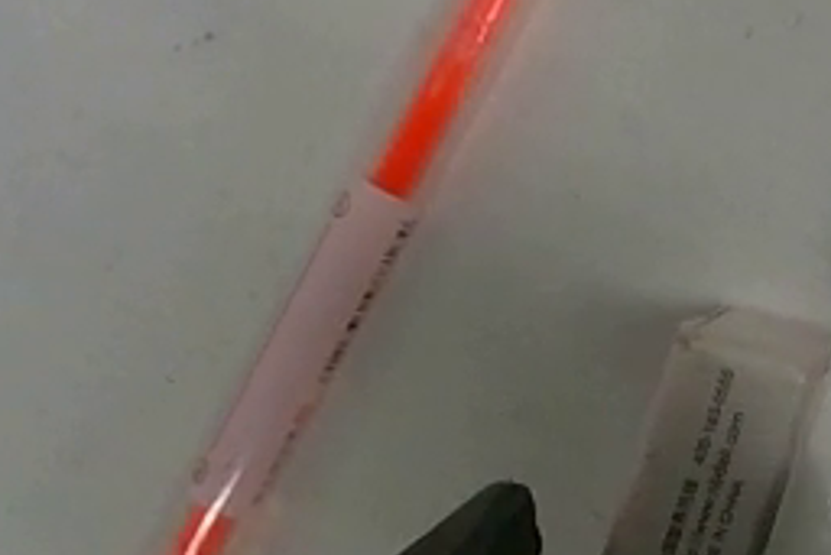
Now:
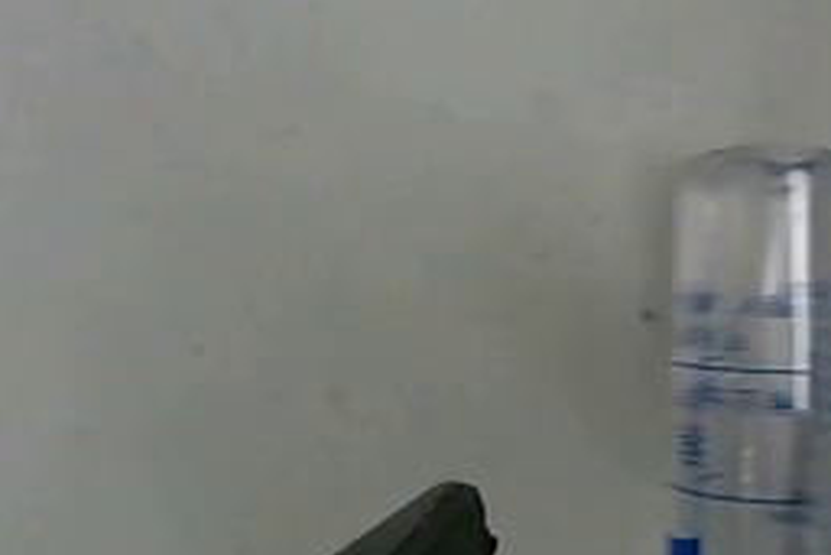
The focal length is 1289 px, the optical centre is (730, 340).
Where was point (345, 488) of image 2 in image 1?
out of view
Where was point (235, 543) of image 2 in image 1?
out of view
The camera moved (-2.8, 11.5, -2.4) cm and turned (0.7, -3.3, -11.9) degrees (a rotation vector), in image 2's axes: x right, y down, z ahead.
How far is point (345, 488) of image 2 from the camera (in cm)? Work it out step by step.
Match in image 1: out of view, so can't triangulate
Depth by eye ≈ 21.5 cm
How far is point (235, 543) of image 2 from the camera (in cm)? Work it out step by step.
Match in image 1: out of view, so can't triangulate
Depth by eye ≈ 21.9 cm
